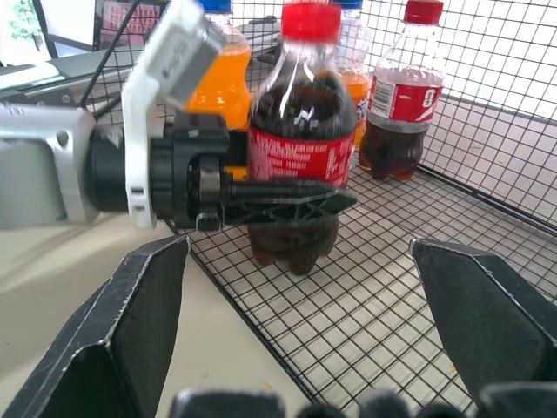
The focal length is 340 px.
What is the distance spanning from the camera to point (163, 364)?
3.10 inches

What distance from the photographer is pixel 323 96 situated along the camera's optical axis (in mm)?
184

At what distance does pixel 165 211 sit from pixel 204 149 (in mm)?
38

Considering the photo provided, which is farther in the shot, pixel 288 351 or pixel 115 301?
pixel 288 351

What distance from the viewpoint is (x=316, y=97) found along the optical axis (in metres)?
0.183

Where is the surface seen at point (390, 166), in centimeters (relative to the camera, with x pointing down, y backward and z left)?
(-4.2, -34.0, -11.4)

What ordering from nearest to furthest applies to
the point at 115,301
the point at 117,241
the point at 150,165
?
the point at 115,301
the point at 150,165
the point at 117,241

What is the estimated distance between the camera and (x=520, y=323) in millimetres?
64

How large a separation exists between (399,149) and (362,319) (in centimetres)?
17.8

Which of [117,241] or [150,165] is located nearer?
[150,165]

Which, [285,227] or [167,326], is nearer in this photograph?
[167,326]

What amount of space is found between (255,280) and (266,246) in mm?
29

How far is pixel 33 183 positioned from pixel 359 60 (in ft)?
1.024

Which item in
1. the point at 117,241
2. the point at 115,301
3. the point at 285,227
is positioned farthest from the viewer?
the point at 117,241

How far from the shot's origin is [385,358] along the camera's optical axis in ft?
0.647

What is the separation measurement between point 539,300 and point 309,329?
0.521 ft

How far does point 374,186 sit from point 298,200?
18.6 centimetres

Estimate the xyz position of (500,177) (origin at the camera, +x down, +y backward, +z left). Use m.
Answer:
(-0.034, -0.360, -0.238)

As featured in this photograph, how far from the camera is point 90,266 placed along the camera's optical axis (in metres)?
0.243

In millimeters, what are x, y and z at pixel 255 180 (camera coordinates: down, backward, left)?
(-15, -185, 10)

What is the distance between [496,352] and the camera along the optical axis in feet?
0.229

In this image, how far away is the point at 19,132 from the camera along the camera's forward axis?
5.98 inches

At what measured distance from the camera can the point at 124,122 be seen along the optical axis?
15.9cm
